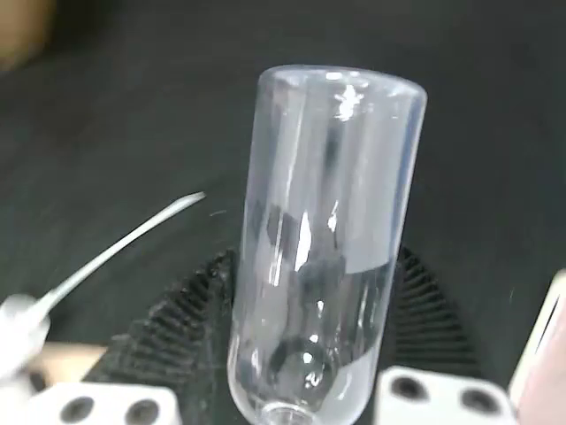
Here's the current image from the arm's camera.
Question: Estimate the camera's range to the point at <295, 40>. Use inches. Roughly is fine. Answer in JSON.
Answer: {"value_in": 7}

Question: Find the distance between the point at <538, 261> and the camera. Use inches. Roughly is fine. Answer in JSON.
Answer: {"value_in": 9}

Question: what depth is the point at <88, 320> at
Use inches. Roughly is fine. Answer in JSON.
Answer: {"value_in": 8}

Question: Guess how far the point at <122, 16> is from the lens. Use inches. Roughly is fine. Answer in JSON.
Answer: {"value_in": 7}

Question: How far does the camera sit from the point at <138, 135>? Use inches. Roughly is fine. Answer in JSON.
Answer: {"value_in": 7}

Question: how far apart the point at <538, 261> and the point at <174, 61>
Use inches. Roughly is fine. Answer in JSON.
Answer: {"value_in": 9}

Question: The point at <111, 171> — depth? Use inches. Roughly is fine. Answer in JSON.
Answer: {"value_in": 7}

